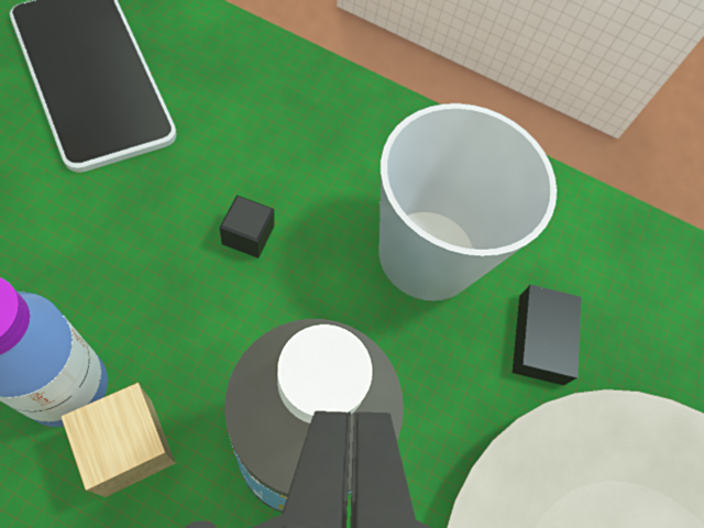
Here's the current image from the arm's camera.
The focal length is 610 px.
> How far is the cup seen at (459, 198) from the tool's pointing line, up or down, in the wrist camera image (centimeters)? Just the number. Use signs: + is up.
4.5
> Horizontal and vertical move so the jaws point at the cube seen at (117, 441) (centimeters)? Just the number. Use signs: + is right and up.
[-11.2, -6.5]
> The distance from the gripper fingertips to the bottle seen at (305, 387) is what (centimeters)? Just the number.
5.2
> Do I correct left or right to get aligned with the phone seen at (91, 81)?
left
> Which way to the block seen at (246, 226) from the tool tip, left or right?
left
